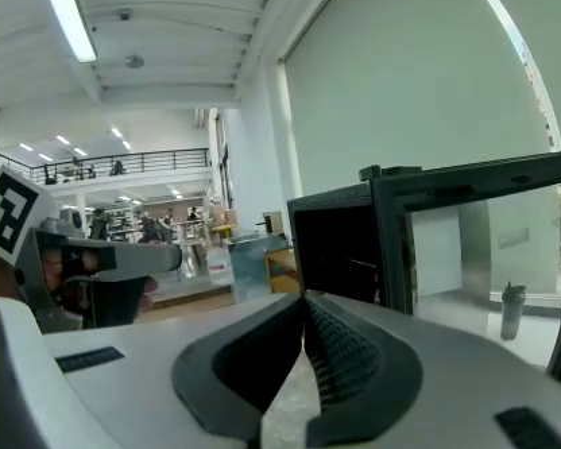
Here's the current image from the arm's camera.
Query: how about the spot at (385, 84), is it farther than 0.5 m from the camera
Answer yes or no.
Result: yes
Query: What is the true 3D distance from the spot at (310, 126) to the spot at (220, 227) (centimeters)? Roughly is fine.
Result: 281 cm
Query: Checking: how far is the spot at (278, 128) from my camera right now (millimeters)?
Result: 1832 mm
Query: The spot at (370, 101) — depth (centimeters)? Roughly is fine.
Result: 98 cm
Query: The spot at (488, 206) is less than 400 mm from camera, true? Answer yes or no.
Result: yes
